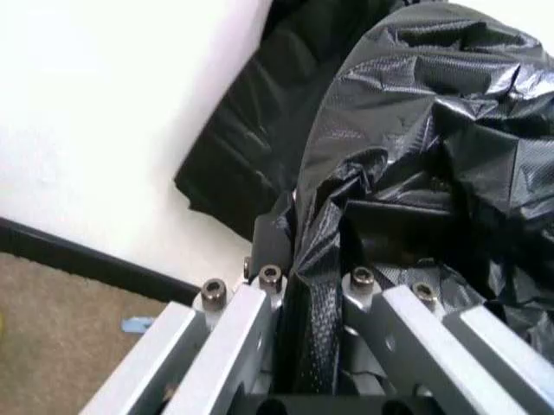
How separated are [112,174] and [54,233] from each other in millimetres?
127

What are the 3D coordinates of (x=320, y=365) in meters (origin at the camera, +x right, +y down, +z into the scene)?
(0.014, 0.036, 0.086)

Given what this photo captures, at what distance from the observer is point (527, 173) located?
11.7 centimetres

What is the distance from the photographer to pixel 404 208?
0.385ft

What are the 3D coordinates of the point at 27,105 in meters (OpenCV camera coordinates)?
(-0.307, -0.096, 0.344)

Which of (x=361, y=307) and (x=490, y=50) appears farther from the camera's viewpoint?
(x=490, y=50)

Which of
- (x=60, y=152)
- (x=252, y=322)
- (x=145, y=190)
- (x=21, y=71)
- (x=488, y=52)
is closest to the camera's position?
(x=252, y=322)

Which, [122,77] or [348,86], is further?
[122,77]

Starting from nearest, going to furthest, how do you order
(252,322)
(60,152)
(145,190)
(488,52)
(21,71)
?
(252,322) < (488,52) < (21,71) < (60,152) < (145,190)

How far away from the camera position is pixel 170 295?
1.849 ft

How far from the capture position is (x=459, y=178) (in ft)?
0.397

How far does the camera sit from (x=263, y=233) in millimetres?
115

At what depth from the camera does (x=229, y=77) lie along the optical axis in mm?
390

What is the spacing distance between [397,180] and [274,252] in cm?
5.6

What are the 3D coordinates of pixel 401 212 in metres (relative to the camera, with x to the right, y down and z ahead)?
(0.053, 0.001, 0.117)

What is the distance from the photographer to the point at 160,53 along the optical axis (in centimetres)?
35.4

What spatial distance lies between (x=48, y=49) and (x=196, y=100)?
171 mm

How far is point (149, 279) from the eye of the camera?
53.2 cm

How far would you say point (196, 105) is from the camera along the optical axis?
397 millimetres

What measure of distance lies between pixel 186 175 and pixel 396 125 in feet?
1.157

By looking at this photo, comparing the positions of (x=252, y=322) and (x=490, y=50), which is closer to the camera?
(x=252, y=322)

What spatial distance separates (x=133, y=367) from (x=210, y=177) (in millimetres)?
361

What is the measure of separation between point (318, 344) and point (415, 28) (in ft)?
0.357
